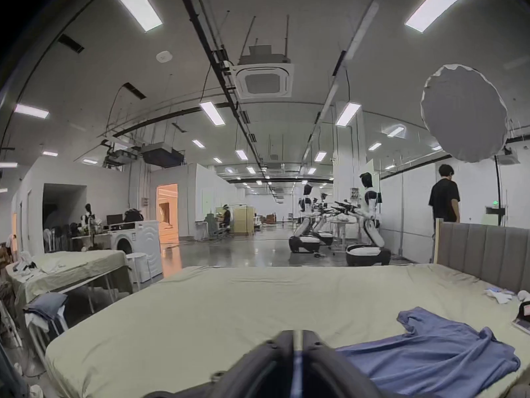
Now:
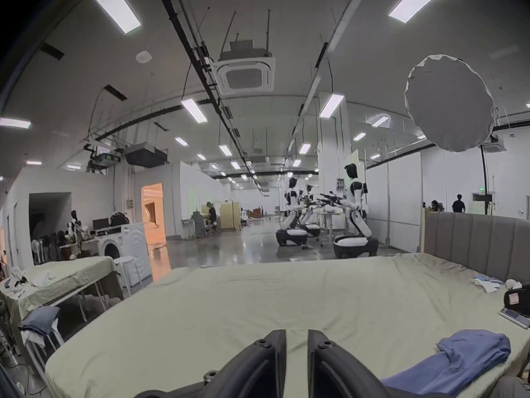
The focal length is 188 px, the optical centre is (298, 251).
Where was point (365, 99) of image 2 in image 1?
[381, 109]
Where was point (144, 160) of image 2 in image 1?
[161, 160]
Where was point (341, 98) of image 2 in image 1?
[357, 107]
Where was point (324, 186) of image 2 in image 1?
[338, 194]
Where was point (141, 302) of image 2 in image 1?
[151, 296]
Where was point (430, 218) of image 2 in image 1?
[444, 228]
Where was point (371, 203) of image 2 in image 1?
[385, 213]
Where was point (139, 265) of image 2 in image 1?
[151, 262]
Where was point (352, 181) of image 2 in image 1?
[366, 190]
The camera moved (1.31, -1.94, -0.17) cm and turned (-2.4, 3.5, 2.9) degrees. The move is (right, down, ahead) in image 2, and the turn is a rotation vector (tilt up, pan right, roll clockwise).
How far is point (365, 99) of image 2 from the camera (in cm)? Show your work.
Match in image 1: (381, 109)
Lens distortion: too large to triangulate
Estimated depth ≈ 542.2 cm
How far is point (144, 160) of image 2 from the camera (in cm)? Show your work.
Match in image 1: (161, 160)
Lens distortion: too large to triangulate
Estimated depth ≈ 480.7 cm
